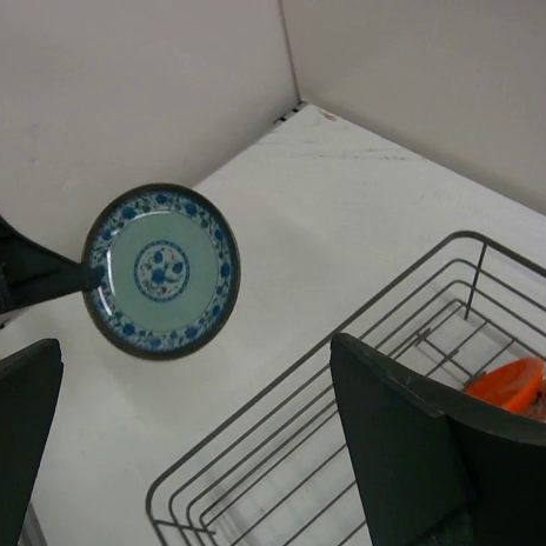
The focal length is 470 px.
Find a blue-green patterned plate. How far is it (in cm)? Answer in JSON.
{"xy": [160, 241], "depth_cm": 40.6}
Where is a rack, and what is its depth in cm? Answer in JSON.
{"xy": [262, 493], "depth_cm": 47.9}
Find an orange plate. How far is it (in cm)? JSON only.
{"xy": [508, 387], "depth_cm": 36.2}
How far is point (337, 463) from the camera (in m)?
0.47
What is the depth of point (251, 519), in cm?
46.8
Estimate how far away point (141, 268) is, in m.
0.41
